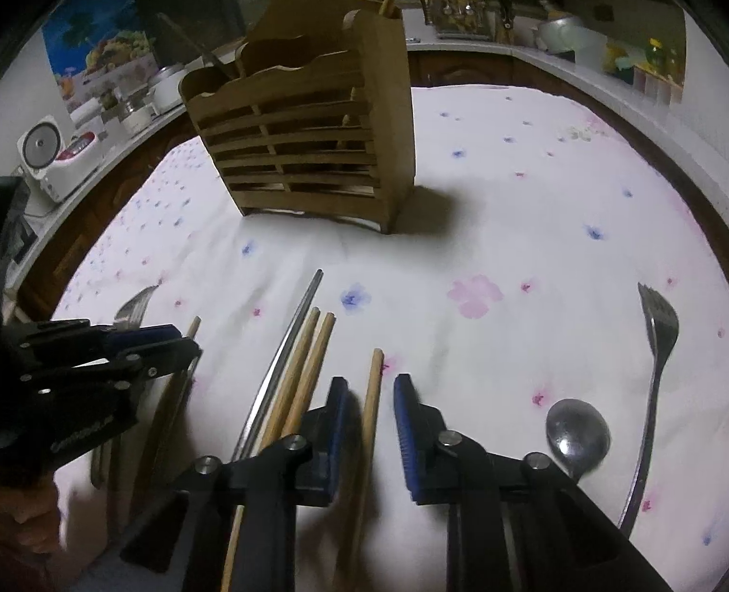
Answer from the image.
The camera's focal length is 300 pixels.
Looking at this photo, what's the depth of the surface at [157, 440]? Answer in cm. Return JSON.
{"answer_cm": 12.0}
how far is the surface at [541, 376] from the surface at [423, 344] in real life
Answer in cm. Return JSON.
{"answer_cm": 5.8}
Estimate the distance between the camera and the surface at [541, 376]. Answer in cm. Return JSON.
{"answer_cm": 11.2}
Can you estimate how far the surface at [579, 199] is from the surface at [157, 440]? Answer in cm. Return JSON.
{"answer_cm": 33.4}
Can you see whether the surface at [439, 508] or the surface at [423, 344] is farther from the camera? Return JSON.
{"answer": "surface at [423, 344]"}
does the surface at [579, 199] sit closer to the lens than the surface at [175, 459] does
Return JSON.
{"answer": false}
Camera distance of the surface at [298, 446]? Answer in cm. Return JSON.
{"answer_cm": 7.4}
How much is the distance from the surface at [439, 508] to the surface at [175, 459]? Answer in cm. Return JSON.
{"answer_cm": 13.1}
